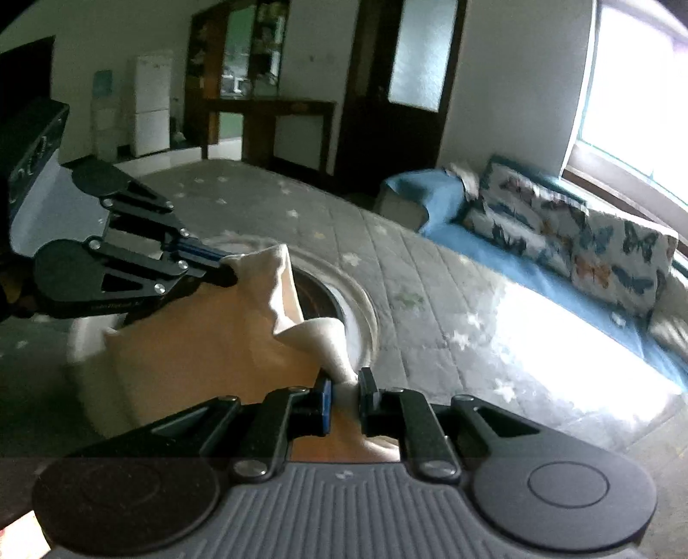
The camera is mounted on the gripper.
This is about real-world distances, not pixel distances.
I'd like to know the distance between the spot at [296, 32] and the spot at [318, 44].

approx 0.34 m

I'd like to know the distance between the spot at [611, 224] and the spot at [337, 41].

approx 2.28 m

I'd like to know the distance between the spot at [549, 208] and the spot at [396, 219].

approx 0.82 m

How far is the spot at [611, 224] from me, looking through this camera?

The camera is 1.12 m from the spot at [611, 224].

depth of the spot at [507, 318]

Its depth is about 0.36 m.

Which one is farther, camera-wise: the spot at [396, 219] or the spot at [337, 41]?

The more distant is the spot at [337, 41].

